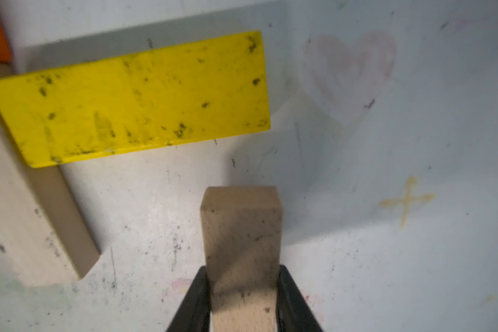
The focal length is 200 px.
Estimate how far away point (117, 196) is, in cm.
9.6
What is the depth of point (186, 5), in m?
0.071
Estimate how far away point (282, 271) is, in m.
0.086
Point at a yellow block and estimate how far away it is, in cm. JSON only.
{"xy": [188, 93], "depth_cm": 6.9}
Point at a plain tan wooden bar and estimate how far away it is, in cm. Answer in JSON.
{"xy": [248, 214], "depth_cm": 7.1}
